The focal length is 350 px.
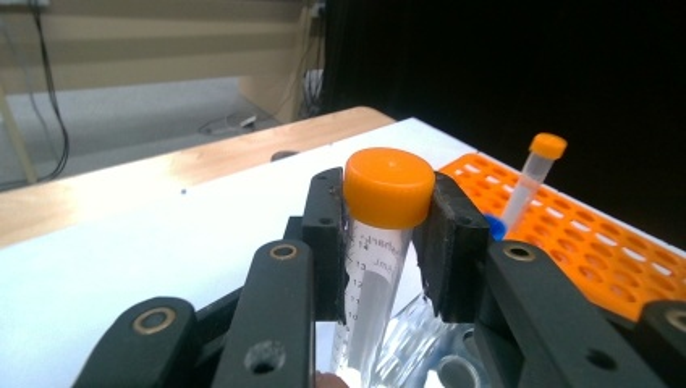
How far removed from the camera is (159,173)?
38.5cm

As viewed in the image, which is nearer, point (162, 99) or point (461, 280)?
point (461, 280)

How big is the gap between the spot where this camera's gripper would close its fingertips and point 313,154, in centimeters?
33.4

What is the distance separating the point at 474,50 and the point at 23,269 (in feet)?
3.935

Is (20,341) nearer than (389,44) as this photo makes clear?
Yes

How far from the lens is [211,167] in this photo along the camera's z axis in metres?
0.411

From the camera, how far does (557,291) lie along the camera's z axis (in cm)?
6.1

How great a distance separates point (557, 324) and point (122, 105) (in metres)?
2.234

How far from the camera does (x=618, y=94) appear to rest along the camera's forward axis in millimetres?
872

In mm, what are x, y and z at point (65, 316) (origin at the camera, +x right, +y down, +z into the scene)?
(-174, 77, 219)

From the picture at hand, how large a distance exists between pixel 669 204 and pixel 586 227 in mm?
782

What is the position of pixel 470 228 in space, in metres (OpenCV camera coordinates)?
(0.027, 0.007, 0.075)

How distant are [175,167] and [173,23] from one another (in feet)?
4.036

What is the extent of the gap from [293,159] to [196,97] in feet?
6.193

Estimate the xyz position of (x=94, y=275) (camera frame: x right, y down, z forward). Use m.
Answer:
(-0.174, 0.057, 0.245)

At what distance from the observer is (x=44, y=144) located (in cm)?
127.3

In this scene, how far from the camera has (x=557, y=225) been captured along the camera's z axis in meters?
0.316

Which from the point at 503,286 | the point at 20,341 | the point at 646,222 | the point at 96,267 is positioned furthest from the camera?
the point at 646,222

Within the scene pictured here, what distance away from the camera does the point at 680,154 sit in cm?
81.7

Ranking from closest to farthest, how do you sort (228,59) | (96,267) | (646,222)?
(96,267) < (646,222) < (228,59)

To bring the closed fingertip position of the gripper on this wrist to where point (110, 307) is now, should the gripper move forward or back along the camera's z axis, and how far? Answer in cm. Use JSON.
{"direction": "forward", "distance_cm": 11.6}

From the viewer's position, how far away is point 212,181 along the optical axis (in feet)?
1.170

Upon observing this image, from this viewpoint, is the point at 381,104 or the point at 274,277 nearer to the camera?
the point at 274,277

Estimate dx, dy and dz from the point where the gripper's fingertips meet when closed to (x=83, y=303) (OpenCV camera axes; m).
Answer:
(-0.179, 0.069, 0.116)

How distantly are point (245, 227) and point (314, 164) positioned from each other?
136mm

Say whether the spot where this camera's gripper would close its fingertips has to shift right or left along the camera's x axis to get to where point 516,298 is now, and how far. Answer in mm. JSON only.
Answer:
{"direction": "right", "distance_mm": 20}

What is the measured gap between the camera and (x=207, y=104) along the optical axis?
201.9 cm
